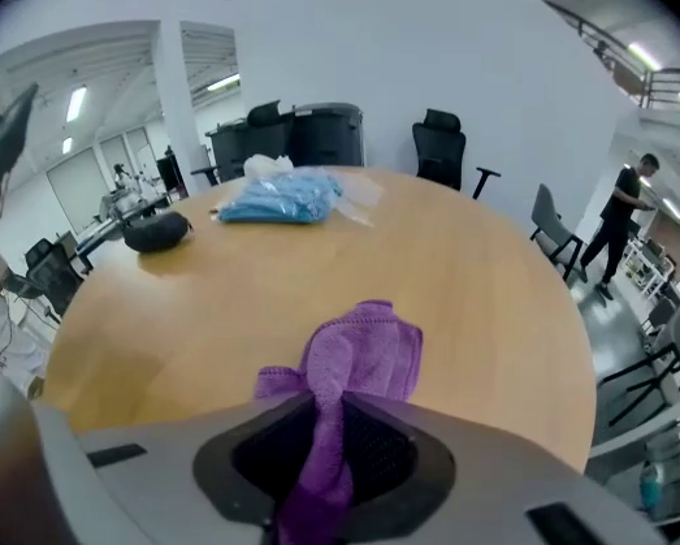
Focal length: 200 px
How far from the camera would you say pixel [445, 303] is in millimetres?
203 millimetres.
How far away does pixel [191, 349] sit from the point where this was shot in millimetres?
146 millimetres.
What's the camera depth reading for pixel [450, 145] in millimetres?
1471 millimetres.
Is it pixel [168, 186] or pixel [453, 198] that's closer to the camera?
Pixel [453, 198].
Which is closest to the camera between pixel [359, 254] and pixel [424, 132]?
Pixel [359, 254].
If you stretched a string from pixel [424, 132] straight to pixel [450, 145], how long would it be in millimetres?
256 millimetres.
